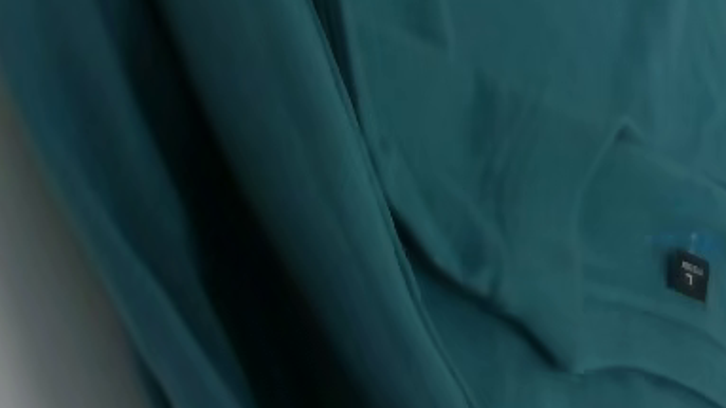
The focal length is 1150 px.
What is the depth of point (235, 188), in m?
0.252
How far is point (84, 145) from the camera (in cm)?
23.6
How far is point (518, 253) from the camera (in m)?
0.311
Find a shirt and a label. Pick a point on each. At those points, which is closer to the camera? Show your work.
Shirt: pixel (493, 84), depth ≈ 33.3 cm
Label: pixel (687, 270), depth ≈ 37.1 cm
Depths: 33.3 < 37.1
Answer: shirt
